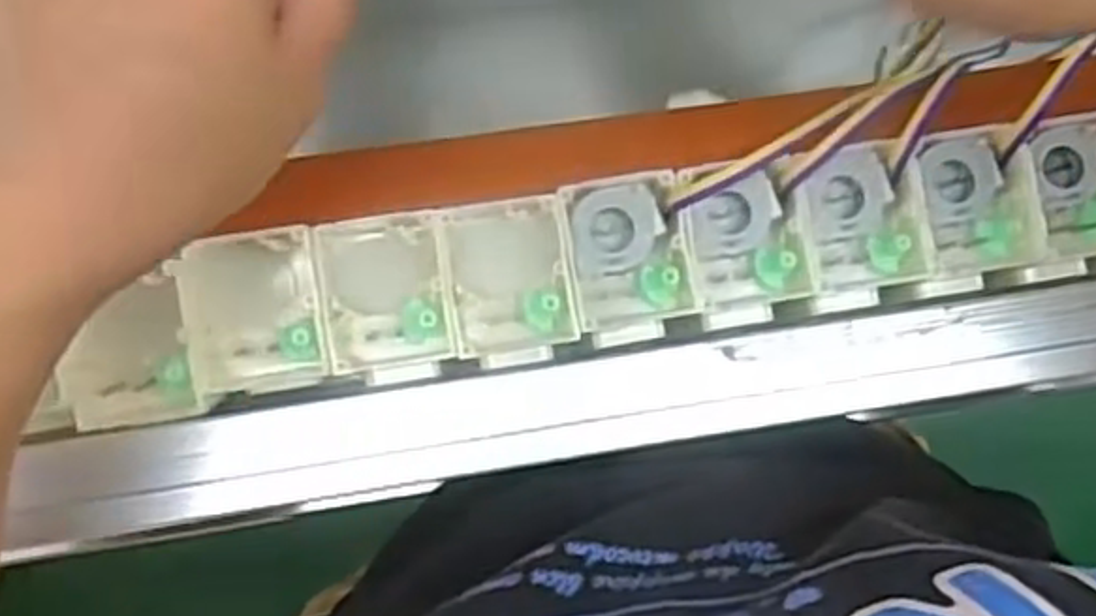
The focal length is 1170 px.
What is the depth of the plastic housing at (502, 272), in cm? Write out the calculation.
Edges: (495, 201), (522, 365)
True span ~ 4.9 cm
Span in the image = sqrt((522 - 495)**2 + (365 - 201)**2) = 166 px
Distance from the camera = focal length * true span / span in the image = 1170 * 4.9 / 166 = 34.5 cm
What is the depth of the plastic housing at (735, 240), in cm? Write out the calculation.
Edges: (718, 191), (768, 319)
True span ~ 4.2 cm
Span in the image = sqrt((768 - 718)**2 + (319 - 191)**2) = 137 px
Distance from the camera = focal length * true span / span in the image = 1170 * 4.2 / 137 = 35.9 cm
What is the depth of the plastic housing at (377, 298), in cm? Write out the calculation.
Edges: (370, 217), (397, 382)
True span ~ 4.9 cm
Span in the image = sqrt((397 - 370)**2 + (382 - 217)**2) = 167 px
Distance from the camera = focal length * true span / span in the image = 1170 * 4.9 / 167 = 34.3 cm
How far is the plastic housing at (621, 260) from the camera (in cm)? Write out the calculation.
Edges: (609, 179), (642, 341)
True span ~ 4.9 cm
Span in the image = sqrt((642 - 609)**2 + (341 - 179)**2) = 165 px
Distance from the camera = focal length * true span / span in the image = 1170 * 4.9 / 165 = 34.7 cm
